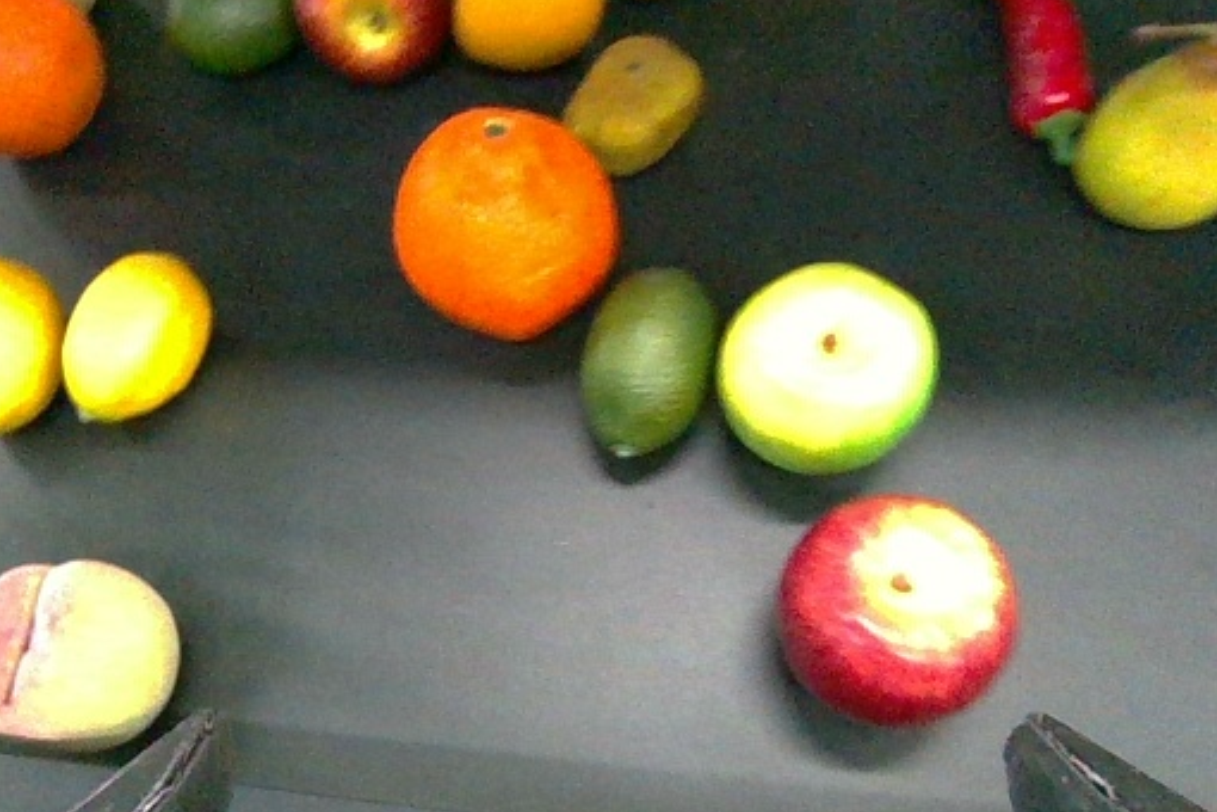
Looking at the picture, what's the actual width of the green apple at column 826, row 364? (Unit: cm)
8.8 centimetres.
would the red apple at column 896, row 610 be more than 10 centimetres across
No.
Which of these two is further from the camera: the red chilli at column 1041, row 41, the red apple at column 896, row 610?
The red chilli.
